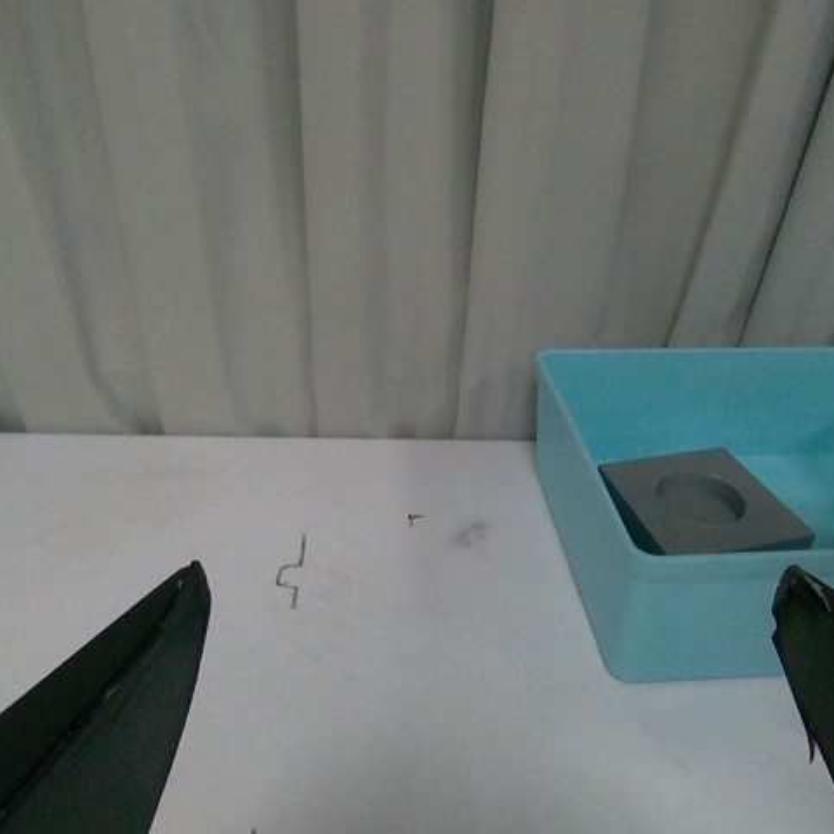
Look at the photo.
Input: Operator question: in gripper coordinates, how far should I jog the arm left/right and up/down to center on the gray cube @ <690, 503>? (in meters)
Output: 0.160 right, then 0.182 down
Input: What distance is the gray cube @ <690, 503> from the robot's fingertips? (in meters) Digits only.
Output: 0.359
